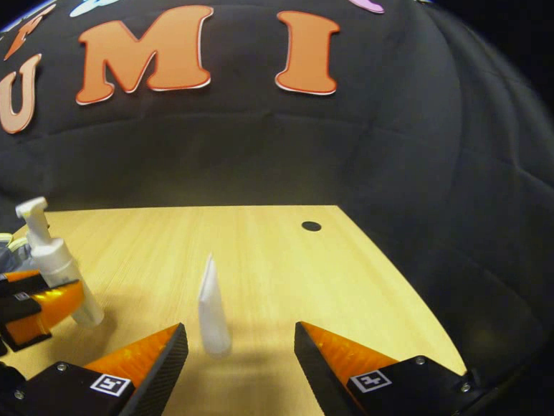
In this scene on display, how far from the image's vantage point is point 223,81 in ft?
1.532

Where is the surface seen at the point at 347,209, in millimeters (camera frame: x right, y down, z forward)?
(240, 3, 759)

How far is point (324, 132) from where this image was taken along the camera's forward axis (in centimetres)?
59.8

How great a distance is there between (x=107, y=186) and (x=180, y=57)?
1.507 ft

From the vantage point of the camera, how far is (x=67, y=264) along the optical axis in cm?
16.5

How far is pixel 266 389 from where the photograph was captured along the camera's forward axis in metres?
0.192

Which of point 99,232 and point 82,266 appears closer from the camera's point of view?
point 82,266

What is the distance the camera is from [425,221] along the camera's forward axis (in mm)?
638

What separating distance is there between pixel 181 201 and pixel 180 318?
1.376 feet

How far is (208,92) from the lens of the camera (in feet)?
1.554

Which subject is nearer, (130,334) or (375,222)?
(130,334)

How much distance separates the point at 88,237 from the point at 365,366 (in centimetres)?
63.6

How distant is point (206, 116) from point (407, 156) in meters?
0.594

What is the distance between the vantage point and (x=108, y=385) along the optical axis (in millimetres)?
44

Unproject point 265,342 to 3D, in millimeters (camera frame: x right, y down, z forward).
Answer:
(-7, 205, 263)

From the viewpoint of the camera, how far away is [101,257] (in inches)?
15.05

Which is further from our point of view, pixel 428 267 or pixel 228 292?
pixel 428 267

